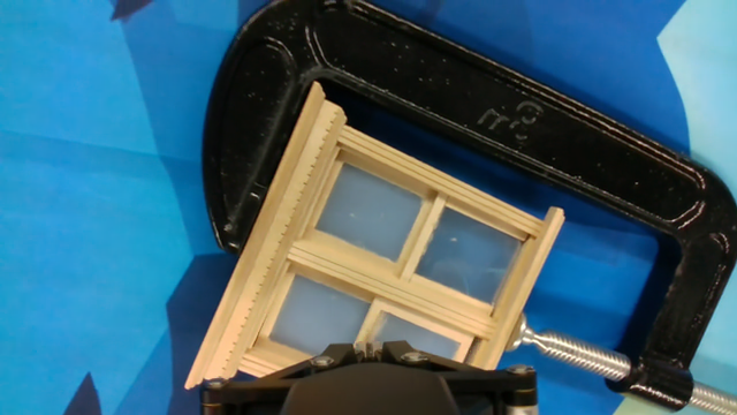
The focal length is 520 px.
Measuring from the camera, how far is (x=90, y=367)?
275 millimetres

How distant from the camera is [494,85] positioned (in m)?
0.27

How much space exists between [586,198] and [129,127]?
0.792 ft

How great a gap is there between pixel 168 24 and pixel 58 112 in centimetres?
6.9

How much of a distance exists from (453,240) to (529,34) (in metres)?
0.12

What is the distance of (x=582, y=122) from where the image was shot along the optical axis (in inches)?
10.93

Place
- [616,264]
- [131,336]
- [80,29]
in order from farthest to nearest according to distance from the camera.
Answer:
1. [616,264]
2. [131,336]
3. [80,29]

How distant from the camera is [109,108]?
258mm

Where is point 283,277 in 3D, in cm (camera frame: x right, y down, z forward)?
(-4.7, 3.3, 27.5)

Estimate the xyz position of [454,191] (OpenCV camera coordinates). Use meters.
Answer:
(0.043, -0.012, 0.272)

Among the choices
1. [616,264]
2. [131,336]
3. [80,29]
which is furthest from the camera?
[616,264]

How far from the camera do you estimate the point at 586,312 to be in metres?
0.30

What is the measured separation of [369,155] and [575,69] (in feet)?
0.40

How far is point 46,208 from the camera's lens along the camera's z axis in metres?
0.26

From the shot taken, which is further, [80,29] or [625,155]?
[625,155]

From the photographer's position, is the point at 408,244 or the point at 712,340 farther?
the point at 712,340

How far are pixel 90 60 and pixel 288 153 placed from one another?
4.23 inches

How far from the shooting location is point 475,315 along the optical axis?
283 millimetres

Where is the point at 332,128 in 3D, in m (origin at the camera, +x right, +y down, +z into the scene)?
(-0.020, -0.042, 0.255)

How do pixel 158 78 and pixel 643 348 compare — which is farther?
pixel 643 348

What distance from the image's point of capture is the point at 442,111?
0.873 ft

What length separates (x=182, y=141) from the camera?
264 mm

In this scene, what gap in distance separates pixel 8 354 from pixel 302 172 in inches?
7.14
